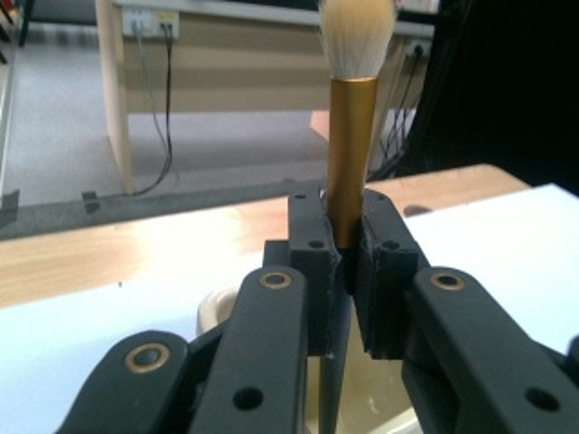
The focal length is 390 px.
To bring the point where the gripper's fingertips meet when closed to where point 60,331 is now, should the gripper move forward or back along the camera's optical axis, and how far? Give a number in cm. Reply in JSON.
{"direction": "forward", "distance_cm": 14.5}

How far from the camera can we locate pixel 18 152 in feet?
5.889

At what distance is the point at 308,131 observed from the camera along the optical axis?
2.416 metres

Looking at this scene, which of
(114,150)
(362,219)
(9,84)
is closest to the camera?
(362,219)

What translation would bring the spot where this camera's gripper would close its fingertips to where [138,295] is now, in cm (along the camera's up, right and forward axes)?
(-5.6, -12.3, 17.8)

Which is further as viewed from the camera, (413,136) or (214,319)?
(413,136)

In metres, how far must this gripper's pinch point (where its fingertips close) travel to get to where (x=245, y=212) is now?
0.327

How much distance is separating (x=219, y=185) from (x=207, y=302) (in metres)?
1.667

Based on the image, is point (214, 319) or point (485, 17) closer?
point (214, 319)

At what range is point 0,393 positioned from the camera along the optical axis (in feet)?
0.720

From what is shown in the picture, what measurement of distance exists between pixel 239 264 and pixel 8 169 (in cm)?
178.8

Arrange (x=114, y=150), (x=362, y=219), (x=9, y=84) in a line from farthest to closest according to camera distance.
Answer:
(x=9, y=84) > (x=114, y=150) > (x=362, y=219)

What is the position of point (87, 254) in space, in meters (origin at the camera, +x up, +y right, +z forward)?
(-0.032, -0.176, 0.345)

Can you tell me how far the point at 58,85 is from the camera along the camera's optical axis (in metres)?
2.491

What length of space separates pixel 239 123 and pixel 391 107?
929 mm

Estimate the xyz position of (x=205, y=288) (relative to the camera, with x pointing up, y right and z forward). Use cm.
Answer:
(-5.5, -6.5, 30.6)

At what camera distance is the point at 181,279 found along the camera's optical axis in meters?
0.310

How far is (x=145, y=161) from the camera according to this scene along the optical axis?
182.6 centimetres

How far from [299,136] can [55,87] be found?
156.6cm

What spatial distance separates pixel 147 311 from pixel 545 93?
1.222m

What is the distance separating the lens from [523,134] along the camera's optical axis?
115.9cm

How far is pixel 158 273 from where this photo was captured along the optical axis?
0.337 metres

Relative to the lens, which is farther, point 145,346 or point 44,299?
point 44,299

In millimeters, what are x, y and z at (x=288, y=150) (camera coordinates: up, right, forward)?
(363, -3, 2163)

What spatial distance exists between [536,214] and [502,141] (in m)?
0.859

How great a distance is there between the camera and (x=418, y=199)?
0.511 m

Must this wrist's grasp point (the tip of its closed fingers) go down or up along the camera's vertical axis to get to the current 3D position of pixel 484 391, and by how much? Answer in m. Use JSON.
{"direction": "down", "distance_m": 0.020}
